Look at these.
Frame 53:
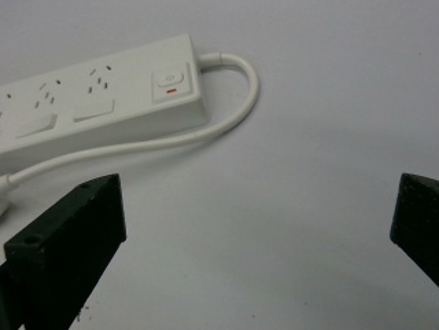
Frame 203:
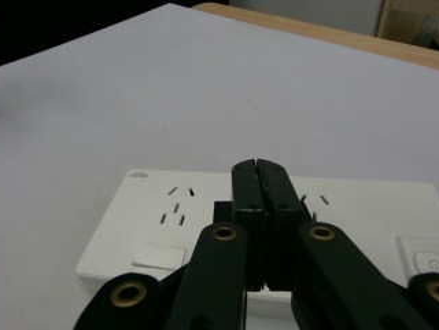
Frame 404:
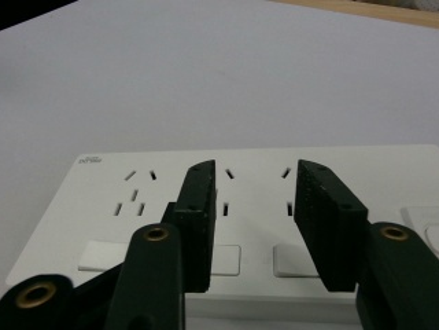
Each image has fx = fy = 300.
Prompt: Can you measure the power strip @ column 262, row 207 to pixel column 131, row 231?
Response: 6.4 centimeters

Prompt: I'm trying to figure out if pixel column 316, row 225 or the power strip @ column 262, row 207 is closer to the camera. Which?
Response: pixel column 316, row 225

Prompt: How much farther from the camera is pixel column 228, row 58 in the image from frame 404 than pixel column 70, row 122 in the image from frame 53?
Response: 9.0 centimeters

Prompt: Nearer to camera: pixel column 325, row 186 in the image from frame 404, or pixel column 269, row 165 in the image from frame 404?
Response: pixel column 325, row 186 in the image from frame 404

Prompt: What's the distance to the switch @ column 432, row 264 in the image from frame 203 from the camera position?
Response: 14.6 centimeters

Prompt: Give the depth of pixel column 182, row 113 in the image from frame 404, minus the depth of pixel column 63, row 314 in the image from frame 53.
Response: 18.1 centimeters

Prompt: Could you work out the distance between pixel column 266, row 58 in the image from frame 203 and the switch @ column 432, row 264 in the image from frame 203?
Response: 31.0 centimeters

